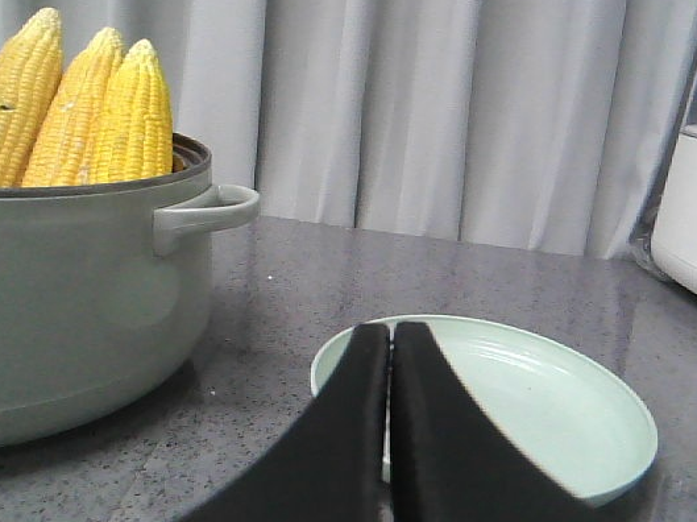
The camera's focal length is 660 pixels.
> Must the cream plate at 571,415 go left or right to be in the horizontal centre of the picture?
Left.
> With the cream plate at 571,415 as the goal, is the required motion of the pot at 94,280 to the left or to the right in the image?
Right.
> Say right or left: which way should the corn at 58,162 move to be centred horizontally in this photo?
Right.
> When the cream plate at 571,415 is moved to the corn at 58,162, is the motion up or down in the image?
Up.
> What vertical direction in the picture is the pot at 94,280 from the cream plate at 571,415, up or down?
Up.
